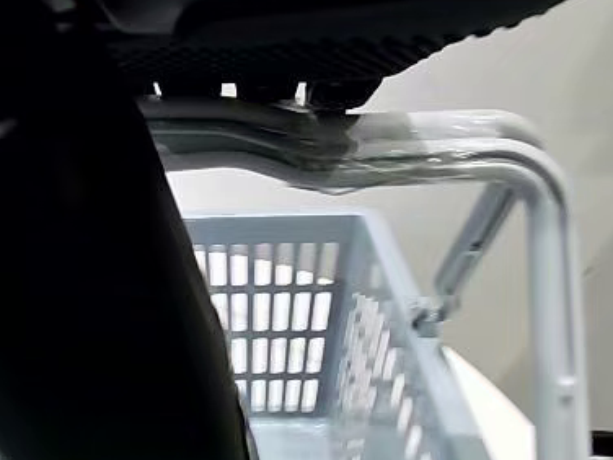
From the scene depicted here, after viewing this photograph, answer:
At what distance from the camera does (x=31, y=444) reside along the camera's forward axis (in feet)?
0.194

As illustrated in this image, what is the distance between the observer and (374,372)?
0.956ft

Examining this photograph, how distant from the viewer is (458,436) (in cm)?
18.7

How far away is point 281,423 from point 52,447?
37.0 cm

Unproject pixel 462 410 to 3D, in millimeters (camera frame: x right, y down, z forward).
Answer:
(58, 68, 196)

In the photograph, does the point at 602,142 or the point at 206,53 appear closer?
the point at 206,53

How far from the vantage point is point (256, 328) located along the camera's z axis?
36.9 centimetres

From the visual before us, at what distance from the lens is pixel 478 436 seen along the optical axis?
187mm

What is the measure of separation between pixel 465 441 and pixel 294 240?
173 mm

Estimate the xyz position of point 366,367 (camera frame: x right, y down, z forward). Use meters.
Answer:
(0.035, 0.085, 0.310)

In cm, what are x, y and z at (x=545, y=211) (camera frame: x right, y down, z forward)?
(5.4, -0.4, 12.3)

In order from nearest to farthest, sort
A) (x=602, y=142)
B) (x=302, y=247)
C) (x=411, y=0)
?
(x=411, y=0)
(x=302, y=247)
(x=602, y=142)

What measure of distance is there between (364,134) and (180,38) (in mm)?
56

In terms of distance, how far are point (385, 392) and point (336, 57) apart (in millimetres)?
226

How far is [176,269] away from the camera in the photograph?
2.41 inches

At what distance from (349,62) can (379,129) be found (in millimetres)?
38

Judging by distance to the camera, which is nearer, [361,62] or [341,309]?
[361,62]

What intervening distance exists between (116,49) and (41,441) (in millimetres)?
52

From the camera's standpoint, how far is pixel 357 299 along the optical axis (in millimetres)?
334

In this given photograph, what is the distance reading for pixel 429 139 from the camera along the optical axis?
112 millimetres

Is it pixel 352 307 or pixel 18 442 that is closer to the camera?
pixel 18 442

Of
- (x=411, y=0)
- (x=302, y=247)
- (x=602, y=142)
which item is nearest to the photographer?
(x=411, y=0)

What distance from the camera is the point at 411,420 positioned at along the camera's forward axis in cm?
22.5
